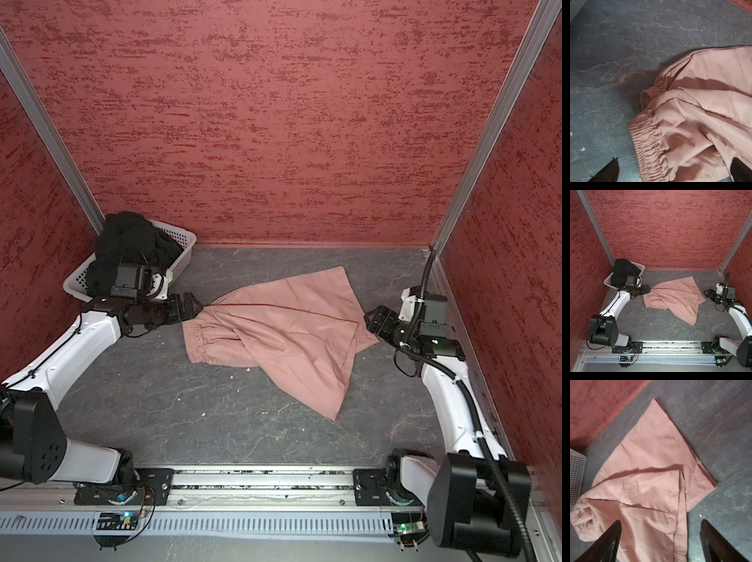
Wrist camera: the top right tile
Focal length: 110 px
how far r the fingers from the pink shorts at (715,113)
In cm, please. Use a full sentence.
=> From the end effector fingertips to the pink shorts at (715,113) it is 17.1 cm.
